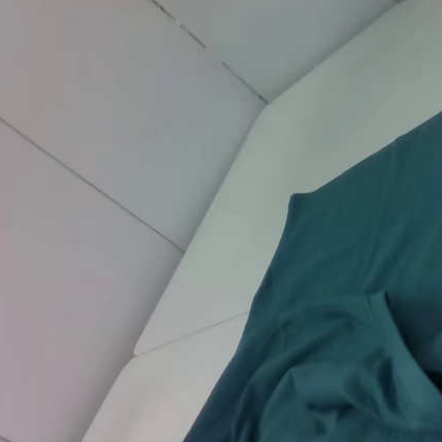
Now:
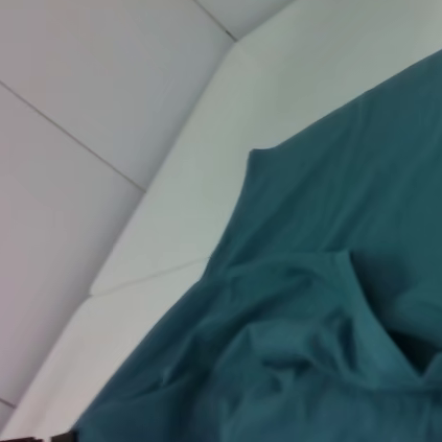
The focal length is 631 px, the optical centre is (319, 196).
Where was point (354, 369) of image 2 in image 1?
[395, 410]
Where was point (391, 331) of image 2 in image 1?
[428, 371]
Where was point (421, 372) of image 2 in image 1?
out of view
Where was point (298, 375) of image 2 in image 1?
[340, 417]
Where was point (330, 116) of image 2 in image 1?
[366, 162]
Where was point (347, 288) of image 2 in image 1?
[386, 330]
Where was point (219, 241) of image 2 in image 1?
[262, 287]
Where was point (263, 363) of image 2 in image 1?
[307, 405]
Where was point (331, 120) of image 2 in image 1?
[367, 166]
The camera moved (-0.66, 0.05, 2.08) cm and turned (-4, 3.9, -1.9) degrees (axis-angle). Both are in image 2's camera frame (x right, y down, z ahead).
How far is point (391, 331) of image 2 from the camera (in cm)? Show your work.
In image 1: (428, 371)
Lens distortion: small
With the camera's turn undone = (428, 371) rotated by (4, -3.9, 1.9) degrees = (378, 326)
Shift in x = 378 − 391 = -13 px
Pixels from centre = 378 − 319 = 59 px
Depth = (focal length × move right − pixels from centre × move ahead) / shift = (631 × (-0.66) − 59 × 2.08) / (-13) = (-416.46 − 122.72) / (-13) = -539.18 / (-13) = 41.5 cm
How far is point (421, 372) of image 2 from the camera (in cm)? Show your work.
In image 1: out of view, so can't triangulate
Depth ≈ 36.9 cm
